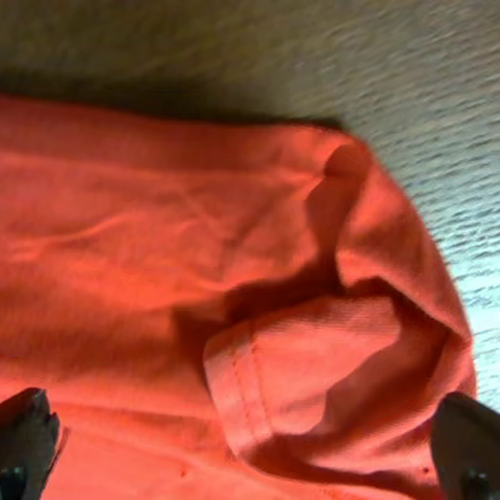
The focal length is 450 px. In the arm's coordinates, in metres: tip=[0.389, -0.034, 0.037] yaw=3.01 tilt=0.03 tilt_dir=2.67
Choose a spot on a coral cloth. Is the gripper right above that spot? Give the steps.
Coral cloth: pixel (179, 271)
Where the gripper would land: (238, 316)
Error right in the image ≈ -0.018 m
Error up in the image ≈ 0.011 m
Image right, in the arm's axes = (cos(yaw), sin(yaw)) = (cos(3.01), sin(3.01)) = (-0.991, 0.131)
Image up, in the arm's axes = (-sin(yaw), cos(yaw)) = (-0.131, -0.991)
Move = error right * image right + error up * image up = -0.018 * (-0.991, 0.131) + 0.011 * (-0.131, -0.991) = (0.016, -0.013) m
New position = tip + move = (0.389, -0.034) + (0.016, -0.013) = (0.405, -0.047) m
Distance to move = sqrt(0.016^2 + (-0.013)^2) = 0.021 m
Lined up (within 0.02 m)? 0.021 >= 0.02, so no
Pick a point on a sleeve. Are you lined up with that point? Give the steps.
Sleeve: pixel (334, 372)
Where the gripper would land: (238, 316)
Error right in the image ≈ 0.028 m
Error up in the image ≈ -0.018 m
Image right, in the arm's axes = (cos(yaw), sin(yaw)) = (cos(3.01), sin(3.01)) = (-0.991, 0.131)
Image up, in the arm's axes = (-sin(yaw), cos(yaw)) = (-0.131, -0.991)
Move = error right * image right + error up * image up = 0.028 * (-0.991, 0.131) + (-0.018) * (-0.131, -0.991) = (-0.025, 0.022) m
New position = tip + move = (0.389, -0.034) + (-0.025, 0.022) = (0.364, -0.012) m
Distance to move = sqrt((-0.025)^2 + 0.022^2) = 0.033 m
Lined up (within 0.02 m)? 0.033 >= 0.02, so no
